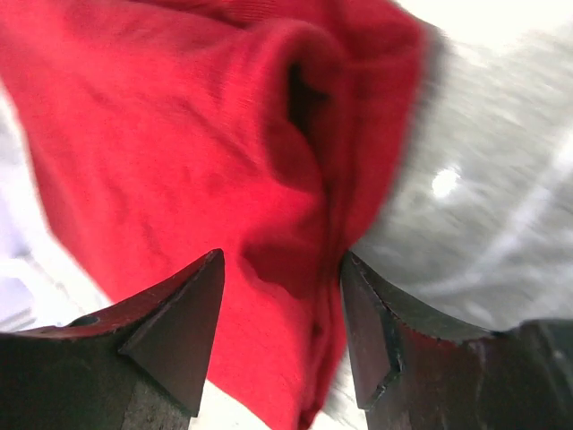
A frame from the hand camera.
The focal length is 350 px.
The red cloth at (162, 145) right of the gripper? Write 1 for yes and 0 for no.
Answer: 0
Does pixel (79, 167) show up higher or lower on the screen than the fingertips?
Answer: higher
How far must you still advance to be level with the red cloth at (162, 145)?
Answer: about 0.042 metres
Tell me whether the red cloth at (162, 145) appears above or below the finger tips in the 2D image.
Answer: above
